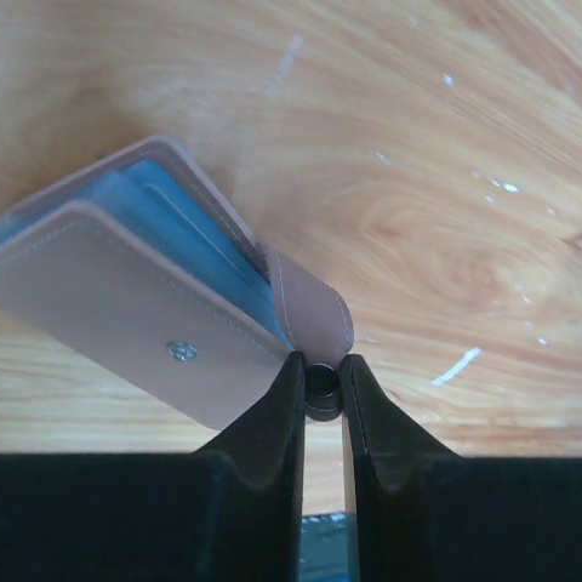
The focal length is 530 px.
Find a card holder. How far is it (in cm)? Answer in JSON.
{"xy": [124, 260], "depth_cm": 15.4}
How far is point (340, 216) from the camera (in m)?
0.213
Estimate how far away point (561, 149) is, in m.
0.258
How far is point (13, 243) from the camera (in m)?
0.148
